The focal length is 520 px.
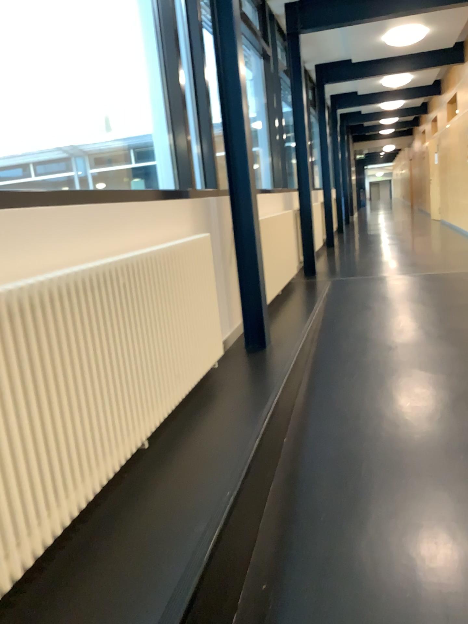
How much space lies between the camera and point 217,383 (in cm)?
303

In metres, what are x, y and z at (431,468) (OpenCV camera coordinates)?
(0.92, 0.76, 2.42)

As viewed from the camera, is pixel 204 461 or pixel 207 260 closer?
pixel 204 461

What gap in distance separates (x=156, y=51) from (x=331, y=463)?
8.23 feet

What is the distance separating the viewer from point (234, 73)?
328 cm

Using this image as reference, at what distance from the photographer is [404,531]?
2.05m

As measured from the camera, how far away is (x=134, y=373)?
207cm

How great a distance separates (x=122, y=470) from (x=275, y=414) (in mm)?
881

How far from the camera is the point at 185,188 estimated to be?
342 centimetres

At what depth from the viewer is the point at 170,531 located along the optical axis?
165cm

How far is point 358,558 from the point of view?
1.95m

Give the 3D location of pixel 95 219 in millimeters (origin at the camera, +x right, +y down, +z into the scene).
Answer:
(-537, -334, 2035)

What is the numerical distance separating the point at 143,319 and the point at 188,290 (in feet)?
1.80

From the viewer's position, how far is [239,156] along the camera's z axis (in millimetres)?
3414

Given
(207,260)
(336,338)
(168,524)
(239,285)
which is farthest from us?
(336,338)

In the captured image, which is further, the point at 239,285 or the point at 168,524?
the point at 239,285

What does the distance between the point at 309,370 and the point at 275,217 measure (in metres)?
1.88

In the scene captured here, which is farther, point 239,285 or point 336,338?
point 336,338

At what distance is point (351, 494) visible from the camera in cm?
231

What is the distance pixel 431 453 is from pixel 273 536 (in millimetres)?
924

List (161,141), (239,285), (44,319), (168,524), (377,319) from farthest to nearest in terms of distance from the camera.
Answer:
(377,319) → (239,285) → (161,141) → (168,524) → (44,319)

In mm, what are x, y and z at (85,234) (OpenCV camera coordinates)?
(-555, -268, 1965)

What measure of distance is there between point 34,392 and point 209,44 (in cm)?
293
